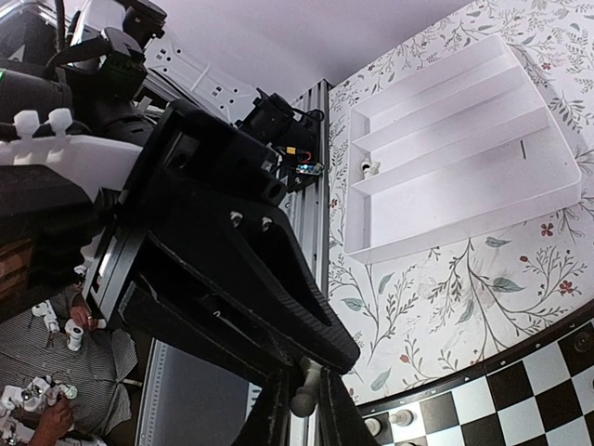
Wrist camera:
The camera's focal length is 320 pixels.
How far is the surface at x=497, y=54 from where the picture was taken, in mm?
About 343 millimetres.
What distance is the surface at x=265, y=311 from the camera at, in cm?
About 9.4 centimetres.
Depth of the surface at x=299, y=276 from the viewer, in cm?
About 12.4 centimetres.
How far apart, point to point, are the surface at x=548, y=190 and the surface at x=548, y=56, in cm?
About 20.8 centimetres.
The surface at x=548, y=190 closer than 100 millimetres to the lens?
No.
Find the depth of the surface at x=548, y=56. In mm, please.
About 284 millimetres.
